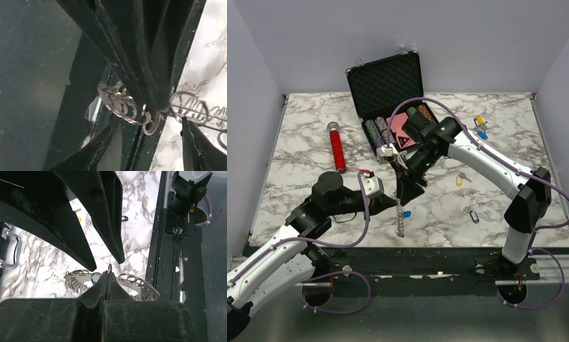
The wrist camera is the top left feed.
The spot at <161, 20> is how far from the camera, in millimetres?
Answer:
123
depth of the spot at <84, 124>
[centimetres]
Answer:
42.5
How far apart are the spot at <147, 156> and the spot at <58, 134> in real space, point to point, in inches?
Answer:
5.4
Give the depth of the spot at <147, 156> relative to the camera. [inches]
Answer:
14.9
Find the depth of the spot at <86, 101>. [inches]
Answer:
16.8
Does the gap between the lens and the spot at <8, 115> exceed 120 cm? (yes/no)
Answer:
No.
